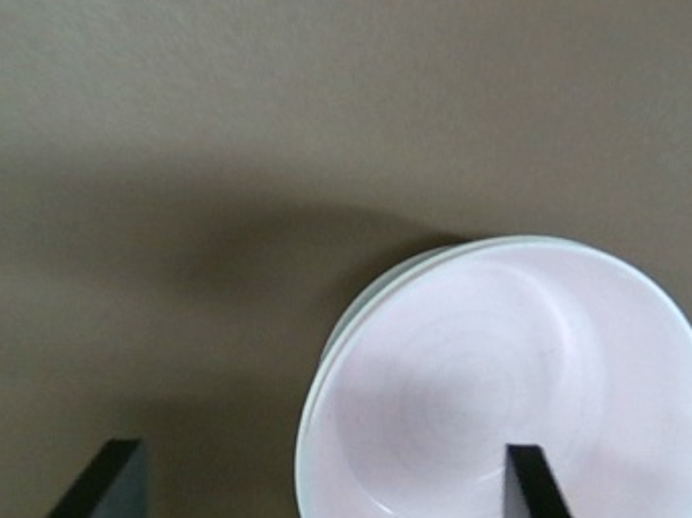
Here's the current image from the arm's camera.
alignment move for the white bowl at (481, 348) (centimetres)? Right: 4.4 cm, then up: 0.0 cm
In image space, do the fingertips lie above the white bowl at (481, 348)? No
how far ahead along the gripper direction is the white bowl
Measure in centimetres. Around 8.4 cm
